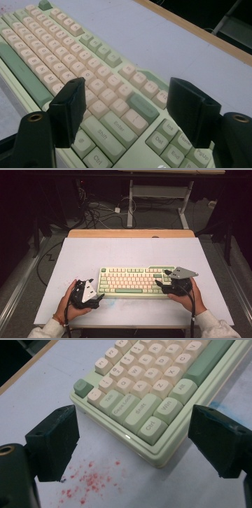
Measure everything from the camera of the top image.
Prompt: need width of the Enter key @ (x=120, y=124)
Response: 0.6 inches

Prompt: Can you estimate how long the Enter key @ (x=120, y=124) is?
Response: 1.5 inches

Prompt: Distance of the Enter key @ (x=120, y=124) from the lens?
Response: 6.3 inches

